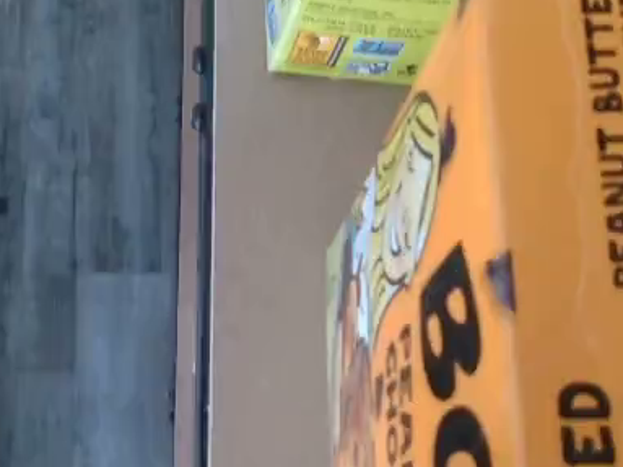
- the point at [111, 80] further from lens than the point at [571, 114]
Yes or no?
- Yes
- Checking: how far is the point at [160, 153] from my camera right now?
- The estimated depth of the point at [160, 153] from the camera is 104.8 centimetres.
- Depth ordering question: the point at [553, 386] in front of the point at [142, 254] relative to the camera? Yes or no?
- Yes
